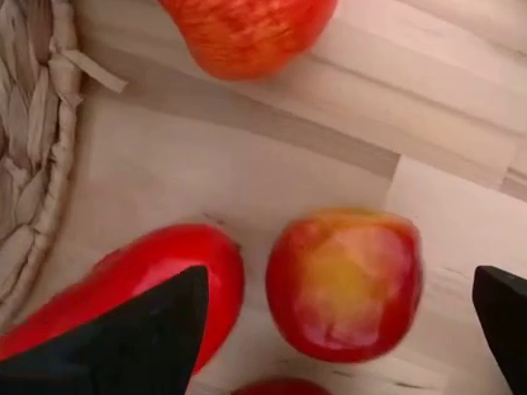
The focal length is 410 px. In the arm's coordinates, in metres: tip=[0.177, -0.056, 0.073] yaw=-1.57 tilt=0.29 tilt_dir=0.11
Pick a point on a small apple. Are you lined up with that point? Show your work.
Small apple: pixel (346, 284)
Where the gripper would land: (343, 261)
Gap right in the image ≈ 0.001 m
Gap up in the image ≈ -0.007 m
Image right, in the arm's axes = (cos(yaw), sin(yaw)) = (cos(-1.57), sin(-1.57)) = (0.001, -1.000)
Image up, in the arm's axes = (-sin(yaw), cos(yaw)) = (1.000, 0.001)
Move = gap right × image right + gap up × image up = 0.001 × (0.001, -1.000) + (-0.007) × (1.000, 0.001) = (-0.007, -0.001) m
New position = tip + move = (0.177, -0.056) + (-0.007, -0.001) = (0.170, -0.057) m
Length of the move = √((-0.007)² + (-0.001)²) = 0.007 m
Lined up (within 0.02 m)? 0.007 < 0.02, so yes
